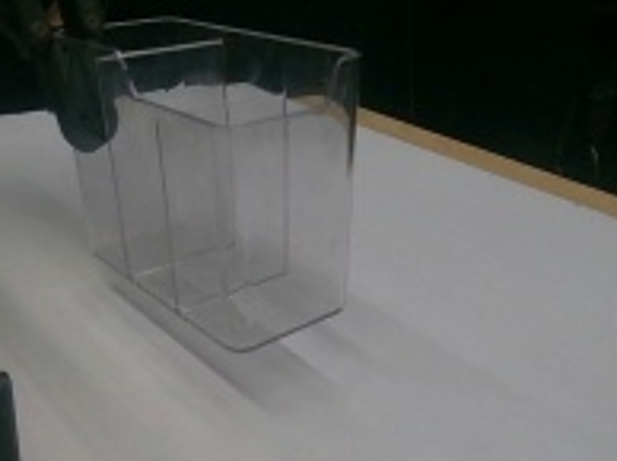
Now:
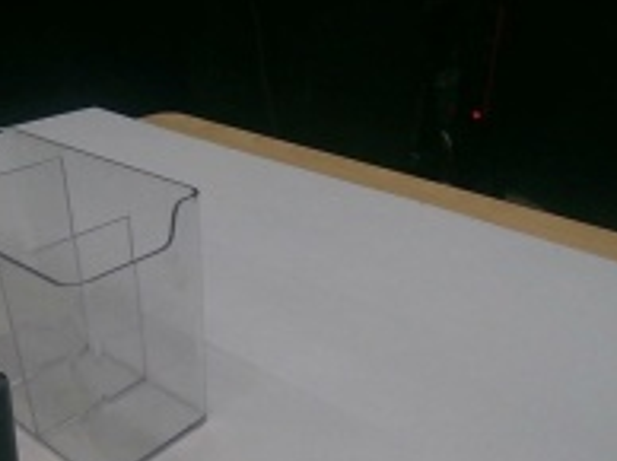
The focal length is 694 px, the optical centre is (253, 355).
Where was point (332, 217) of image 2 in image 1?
[476, 206]
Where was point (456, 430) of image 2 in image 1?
[594, 430]
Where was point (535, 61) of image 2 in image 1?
out of view
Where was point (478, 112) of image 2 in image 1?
out of view
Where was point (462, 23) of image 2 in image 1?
out of view
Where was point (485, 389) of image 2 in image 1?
out of view
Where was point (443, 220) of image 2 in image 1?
[597, 222]
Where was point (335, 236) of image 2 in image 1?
[478, 225]
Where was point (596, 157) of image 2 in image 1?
out of view
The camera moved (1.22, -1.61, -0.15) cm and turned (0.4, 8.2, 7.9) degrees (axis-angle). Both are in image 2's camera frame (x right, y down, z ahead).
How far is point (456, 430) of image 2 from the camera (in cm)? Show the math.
In image 1: (594, 430)
Lens distortion: small
Corrected for the turn = (594, 430) rotated by (-0.4, -8.2, -7.9) degrees = (485, 392)
Parallax in y = 392 - 430 = -38 px
Pixels from centre = 392 - 355 = 37 px
Depth = (focal length * move down - pixels from centre * move ahead) / parallax = (694 * (-1.61) - 37 * (-0.15)) / (-38) = (-1117.34 - (-5.55)) / (-38) = -1111.79 / (-38) = 29.3 cm
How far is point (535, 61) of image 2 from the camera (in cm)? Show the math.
In image 1: out of view, so can't triangulate
Estimated depth ≈ 187.1 cm
